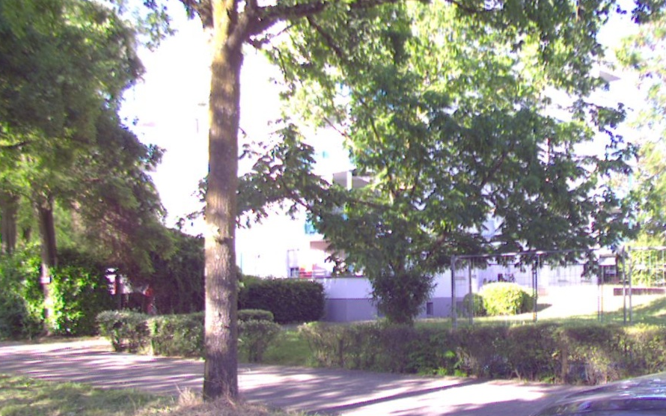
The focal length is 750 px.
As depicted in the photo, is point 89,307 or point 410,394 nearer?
point 410,394

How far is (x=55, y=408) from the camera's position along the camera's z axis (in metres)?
10.6

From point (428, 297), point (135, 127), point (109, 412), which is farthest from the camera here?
point (135, 127)

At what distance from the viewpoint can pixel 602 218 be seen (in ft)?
62.6

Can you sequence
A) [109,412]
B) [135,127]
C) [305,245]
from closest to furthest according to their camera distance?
[109,412]
[135,127]
[305,245]

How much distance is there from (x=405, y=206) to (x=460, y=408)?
23.3 ft

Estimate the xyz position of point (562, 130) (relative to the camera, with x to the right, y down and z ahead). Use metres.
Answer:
(5.05, -1.66, 16.16)

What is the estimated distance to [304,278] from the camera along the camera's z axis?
33470 millimetres

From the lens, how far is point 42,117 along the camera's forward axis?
607 inches

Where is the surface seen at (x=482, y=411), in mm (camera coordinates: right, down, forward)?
(1796, 2379, 8693)

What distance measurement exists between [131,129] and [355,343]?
1049 cm

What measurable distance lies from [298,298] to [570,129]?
54.2ft

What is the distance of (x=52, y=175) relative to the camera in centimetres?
2261

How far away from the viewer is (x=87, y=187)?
24.3 metres

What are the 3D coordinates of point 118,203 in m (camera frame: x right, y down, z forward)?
(-6.22, -0.07, 23.20)

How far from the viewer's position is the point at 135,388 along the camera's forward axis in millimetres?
12801

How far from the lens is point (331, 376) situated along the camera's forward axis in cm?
1329

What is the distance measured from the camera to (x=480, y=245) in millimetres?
18771

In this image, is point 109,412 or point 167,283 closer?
point 109,412

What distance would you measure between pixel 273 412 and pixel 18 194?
55.1ft

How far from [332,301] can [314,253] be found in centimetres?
377

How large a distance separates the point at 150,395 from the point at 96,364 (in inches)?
278

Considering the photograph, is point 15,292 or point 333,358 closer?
point 333,358
